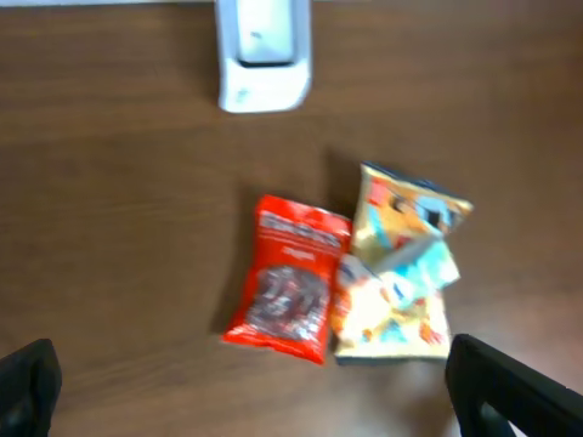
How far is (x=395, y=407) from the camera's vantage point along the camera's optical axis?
1.538 feet

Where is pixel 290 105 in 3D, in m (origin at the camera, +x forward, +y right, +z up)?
(0.463, -0.002, 0.133)

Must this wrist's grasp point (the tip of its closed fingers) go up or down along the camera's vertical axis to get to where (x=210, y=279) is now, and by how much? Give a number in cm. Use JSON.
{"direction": "down", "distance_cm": 3.3}

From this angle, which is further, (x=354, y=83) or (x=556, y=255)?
(x=556, y=255)

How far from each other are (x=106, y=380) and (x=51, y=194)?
199 millimetres

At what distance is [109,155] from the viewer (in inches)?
16.09

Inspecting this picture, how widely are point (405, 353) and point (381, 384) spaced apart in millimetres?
53

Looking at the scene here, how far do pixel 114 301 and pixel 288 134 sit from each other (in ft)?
0.886

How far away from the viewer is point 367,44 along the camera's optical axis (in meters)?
0.517

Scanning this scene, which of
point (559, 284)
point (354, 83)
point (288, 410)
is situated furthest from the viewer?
point (559, 284)

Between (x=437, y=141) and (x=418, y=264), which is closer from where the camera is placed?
(x=418, y=264)

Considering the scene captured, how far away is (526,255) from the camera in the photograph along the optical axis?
549mm

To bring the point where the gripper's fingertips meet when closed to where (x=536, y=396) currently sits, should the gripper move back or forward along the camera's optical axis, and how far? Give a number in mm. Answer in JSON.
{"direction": "back", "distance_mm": 24}

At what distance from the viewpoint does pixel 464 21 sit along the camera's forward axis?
22.32 inches

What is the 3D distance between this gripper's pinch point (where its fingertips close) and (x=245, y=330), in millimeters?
322

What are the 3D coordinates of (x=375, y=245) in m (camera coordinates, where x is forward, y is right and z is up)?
(0.448, 0.092, -0.030)

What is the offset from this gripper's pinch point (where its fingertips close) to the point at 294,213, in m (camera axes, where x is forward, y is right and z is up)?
(0.331, 0.012, 0.040)

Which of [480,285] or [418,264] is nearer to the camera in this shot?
[418,264]

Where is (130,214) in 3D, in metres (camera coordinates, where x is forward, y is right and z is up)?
(0.408, -0.172, 0.005)

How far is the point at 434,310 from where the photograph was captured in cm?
44.5

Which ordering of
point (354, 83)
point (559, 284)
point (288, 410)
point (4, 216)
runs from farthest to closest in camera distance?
point (559, 284), point (354, 83), point (288, 410), point (4, 216)

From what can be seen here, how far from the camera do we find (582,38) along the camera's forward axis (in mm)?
627

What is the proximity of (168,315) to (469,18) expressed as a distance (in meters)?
0.560

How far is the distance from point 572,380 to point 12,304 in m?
0.679

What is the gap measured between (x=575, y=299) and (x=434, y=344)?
0.253 meters

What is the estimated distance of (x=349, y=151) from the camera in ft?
1.614

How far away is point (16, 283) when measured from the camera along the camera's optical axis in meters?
0.368
